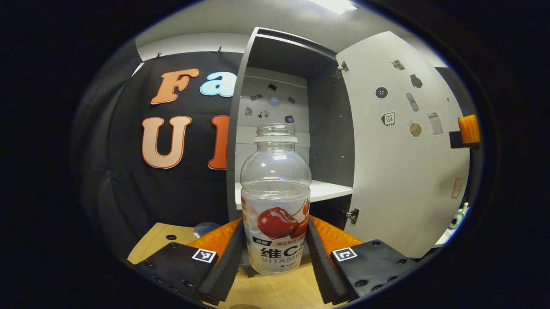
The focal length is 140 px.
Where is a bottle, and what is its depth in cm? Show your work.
Location: (276, 173)
Opposite edges: (241, 199), (309, 199)
Apparent span = 309 - 241 = 68 px
Real span: about 5.2 cm
Depth = focal length * real span / apparent span = 140 * 5.2 / 68 = 10.7 cm
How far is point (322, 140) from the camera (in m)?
0.510
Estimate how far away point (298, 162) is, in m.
0.105
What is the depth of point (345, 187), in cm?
36.7
